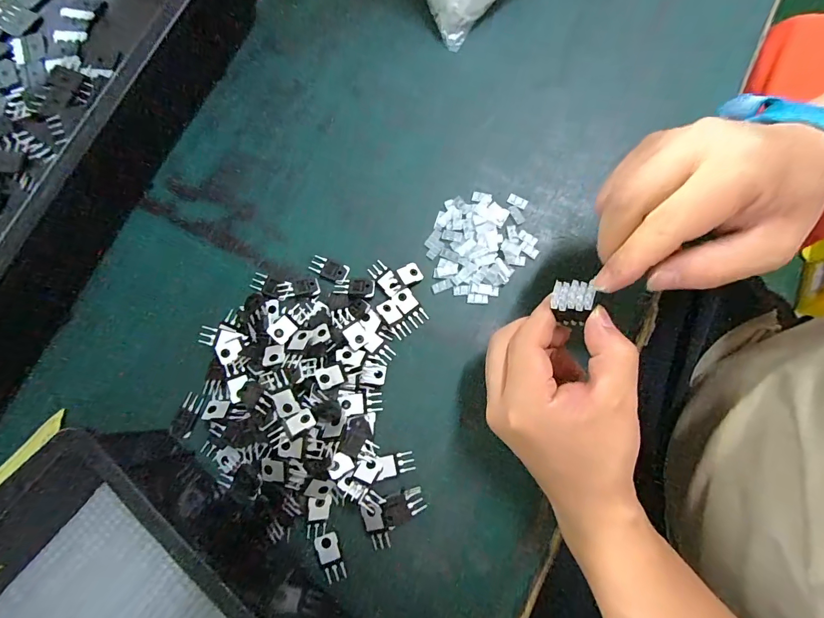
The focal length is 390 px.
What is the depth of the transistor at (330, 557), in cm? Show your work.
Endpoints: (323, 533), (338, 581)
Actual span ≈ 3.4 cm
Span in pixels = √((338 - 323)² + (581 - 533)²) = 50 px
Distance from the camera = focal length · actual span / span in pixels = 390 · 3.4 / 50 = 26.5 cm
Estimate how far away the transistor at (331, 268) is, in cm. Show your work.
Endpoints: (309, 265), (349, 281)
Actual span ≈ 3.4 cm
Span in pixels = √((349 - 309)² + (281 - 265)²) = 43 px
Distance from the camera = focal length · actual span / span in pixels = 390 · 3.4 / 43 = 30.8 cm
